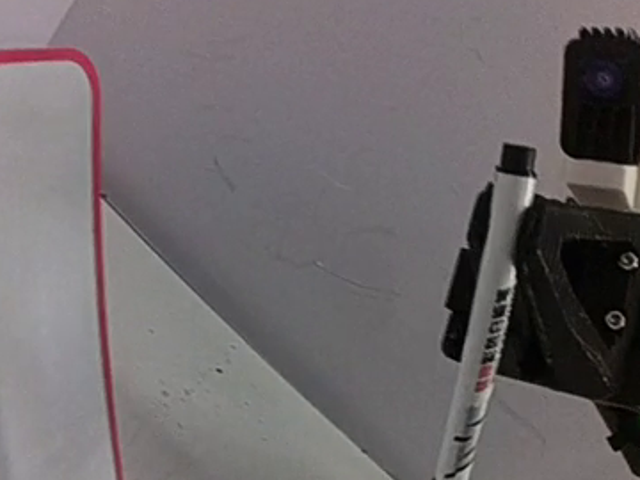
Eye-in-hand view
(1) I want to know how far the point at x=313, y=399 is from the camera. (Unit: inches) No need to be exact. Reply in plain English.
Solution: Its depth is about 25 inches.
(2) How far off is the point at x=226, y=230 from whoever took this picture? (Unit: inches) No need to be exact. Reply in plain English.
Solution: Approximately 26 inches.
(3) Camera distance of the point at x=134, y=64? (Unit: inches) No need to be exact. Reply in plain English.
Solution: Looks like 26 inches.
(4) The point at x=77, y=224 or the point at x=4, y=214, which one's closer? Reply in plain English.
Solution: The point at x=4, y=214 is the nearer one.
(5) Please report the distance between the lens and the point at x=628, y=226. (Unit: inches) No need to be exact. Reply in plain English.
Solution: Roughly 7 inches from the viewpoint.
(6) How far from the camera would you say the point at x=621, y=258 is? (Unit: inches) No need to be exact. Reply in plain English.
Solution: Somewhere near 7 inches.
